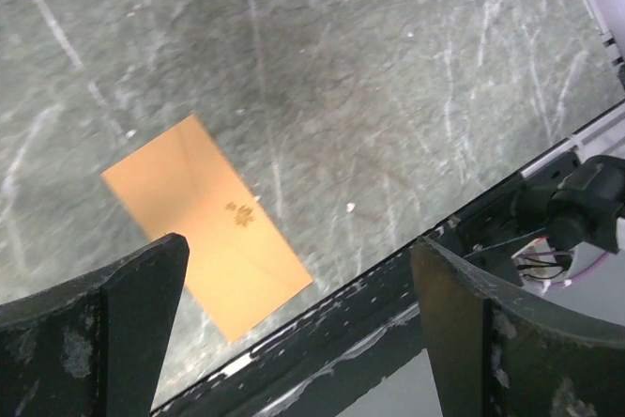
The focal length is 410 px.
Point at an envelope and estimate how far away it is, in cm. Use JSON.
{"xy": [182, 192], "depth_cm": 41.8}
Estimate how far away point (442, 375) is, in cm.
11.3
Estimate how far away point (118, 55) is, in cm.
40.8
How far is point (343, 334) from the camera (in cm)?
45.7
